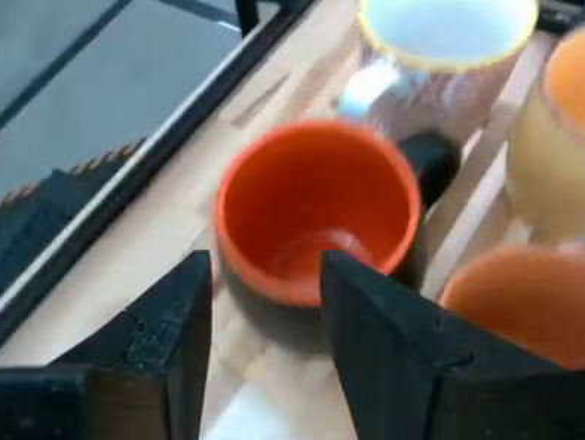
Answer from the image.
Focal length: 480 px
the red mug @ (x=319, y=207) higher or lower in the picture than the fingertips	higher
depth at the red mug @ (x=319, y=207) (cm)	25
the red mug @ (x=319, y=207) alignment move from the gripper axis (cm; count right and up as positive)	+4, -4
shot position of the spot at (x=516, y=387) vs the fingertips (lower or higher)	lower
